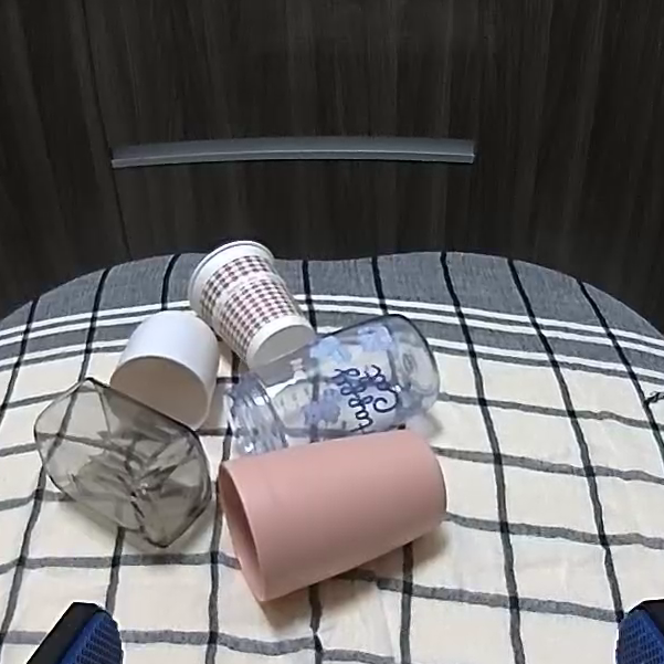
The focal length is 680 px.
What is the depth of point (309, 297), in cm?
56.9
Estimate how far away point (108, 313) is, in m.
0.56
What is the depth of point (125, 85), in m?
0.95
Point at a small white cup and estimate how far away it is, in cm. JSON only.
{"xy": [165, 369], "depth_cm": 41.5}
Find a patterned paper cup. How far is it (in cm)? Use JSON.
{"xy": [238, 290], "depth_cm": 47.6}
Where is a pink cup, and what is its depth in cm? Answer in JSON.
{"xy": [324, 509], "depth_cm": 32.7}
